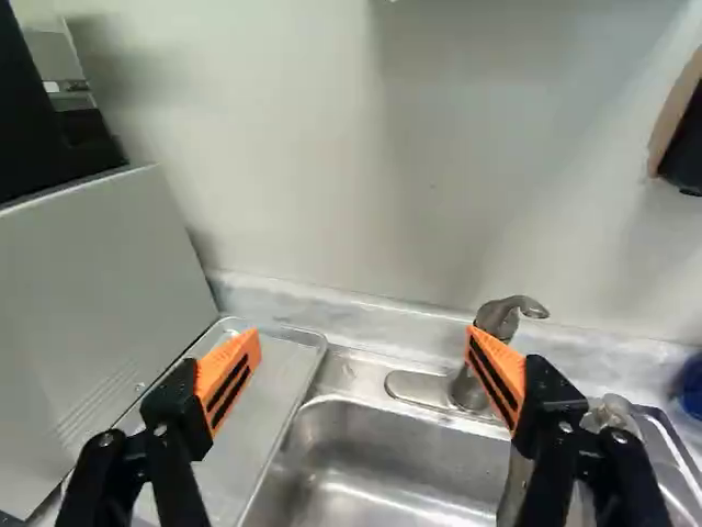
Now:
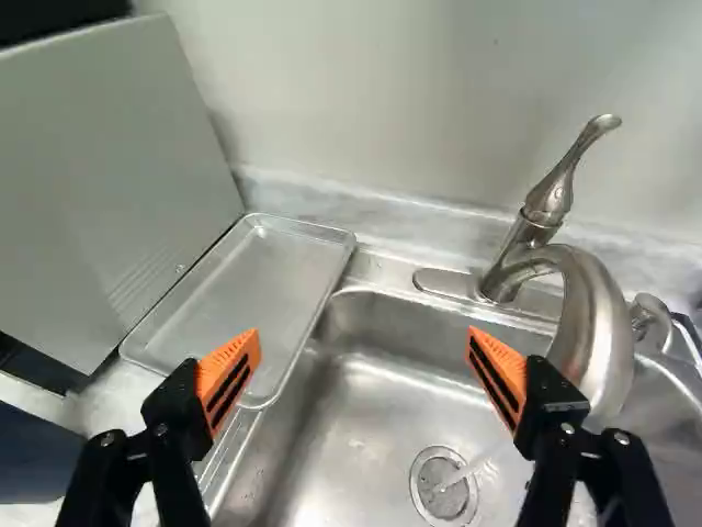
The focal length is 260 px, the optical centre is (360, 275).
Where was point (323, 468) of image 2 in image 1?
out of view
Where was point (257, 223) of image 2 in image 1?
[229, 327]
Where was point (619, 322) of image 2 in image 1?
hidden
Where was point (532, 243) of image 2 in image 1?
hidden
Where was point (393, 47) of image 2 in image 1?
[351, 189]
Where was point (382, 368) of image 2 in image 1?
[360, 487]
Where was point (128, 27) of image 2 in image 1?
[124, 179]
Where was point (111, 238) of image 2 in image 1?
[70, 366]
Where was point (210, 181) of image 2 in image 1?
[184, 294]
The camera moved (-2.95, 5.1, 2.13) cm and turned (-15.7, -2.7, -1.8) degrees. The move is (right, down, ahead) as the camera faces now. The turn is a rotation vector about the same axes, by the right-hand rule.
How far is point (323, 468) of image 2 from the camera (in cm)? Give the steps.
Same point in image 1: out of view, so can't triangulate
Depth by eye ≈ 42.9 cm
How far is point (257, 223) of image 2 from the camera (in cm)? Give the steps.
Same point in image 1: (229, 327)
Lens distortion: small
Corrected for the turn = (229, 327) rotated by (15.7, 2.7, 1.8) degrees = (245, 251)
Parallax in y = 251 - 223 = 28 px
Pixels from centre = 251 - 275 = -24 px
Depth = (focal length · move down - pixels from centre · move ahead) / parallax = (260 · 5.1 - (-24) · 2.13) / 28 = (1326 - (-51.12)) / 28 = 1377.12 / 28 = 49.2 cm
